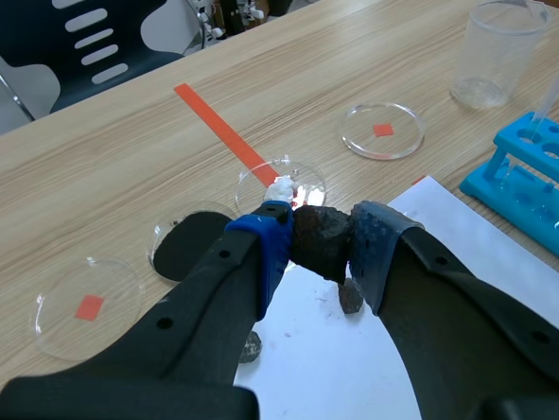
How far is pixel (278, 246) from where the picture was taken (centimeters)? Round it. approx. 13 cm
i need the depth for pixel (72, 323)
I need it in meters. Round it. approx. 0.31 m
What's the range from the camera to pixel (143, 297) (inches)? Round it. approx. 12 in
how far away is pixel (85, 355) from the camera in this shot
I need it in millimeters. approx. 289 mm
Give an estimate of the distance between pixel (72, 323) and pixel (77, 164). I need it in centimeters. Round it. approx. 20 cm
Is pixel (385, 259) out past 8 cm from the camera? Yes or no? yes
